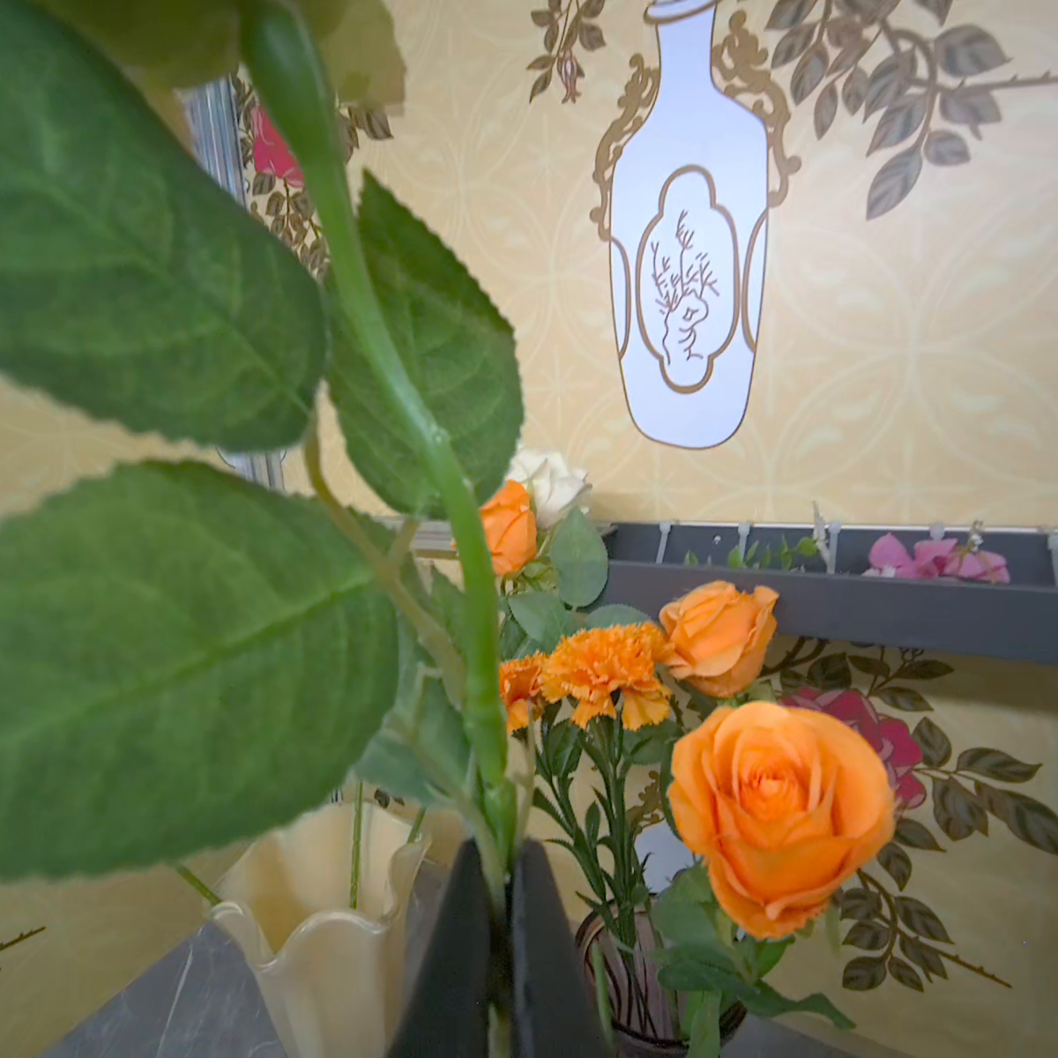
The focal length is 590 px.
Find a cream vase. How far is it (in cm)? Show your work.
Pixel: (327, 957)
Edge pixels: (211, 914), (405, 941)
Span in pixels = √((405 - 211)² + (941 - 914)²) = 196 px
Real span ≈ 12.8 cm
Depth = focal length × real span / span in pixels = 590 × 12.8 / 196 = 38.5 cm
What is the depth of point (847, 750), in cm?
19.6
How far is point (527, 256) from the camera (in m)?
0.554
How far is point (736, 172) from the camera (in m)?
0.456
